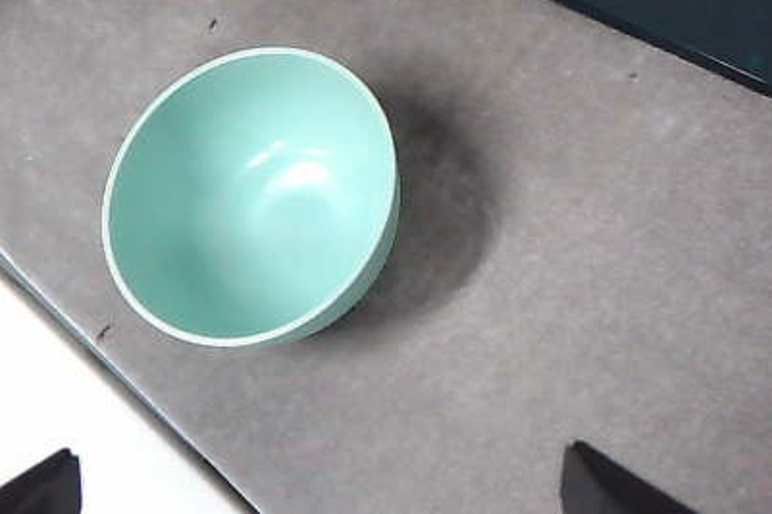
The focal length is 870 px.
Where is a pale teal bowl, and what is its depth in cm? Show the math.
Position in the image: (253, 191)
Edges: (250, 51), (250, 343)
Size in the image = 343 - 51 = 292 px
Physical size ≈ 11.6 cm
Distance = focal length · physical size / size in the image = 870 · 11.6 / 292 = 34.6 cm
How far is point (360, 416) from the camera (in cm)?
34.1
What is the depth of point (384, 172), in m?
0.33
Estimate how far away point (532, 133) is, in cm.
35.1
